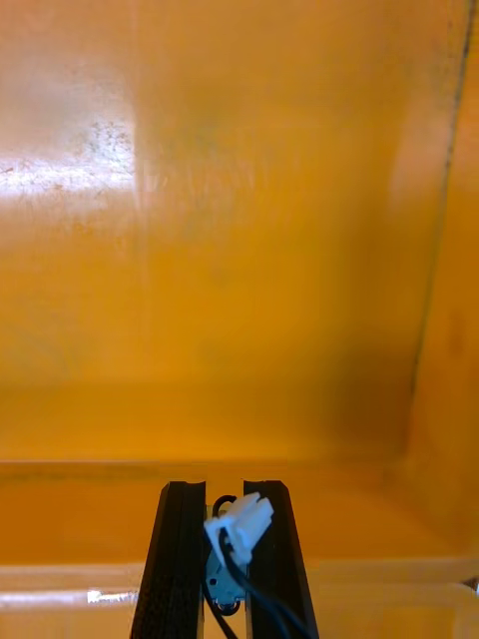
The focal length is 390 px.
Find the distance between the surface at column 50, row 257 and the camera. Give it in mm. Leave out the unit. 201
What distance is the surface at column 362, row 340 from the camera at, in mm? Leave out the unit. 218
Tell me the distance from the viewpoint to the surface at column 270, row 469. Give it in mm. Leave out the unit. 238
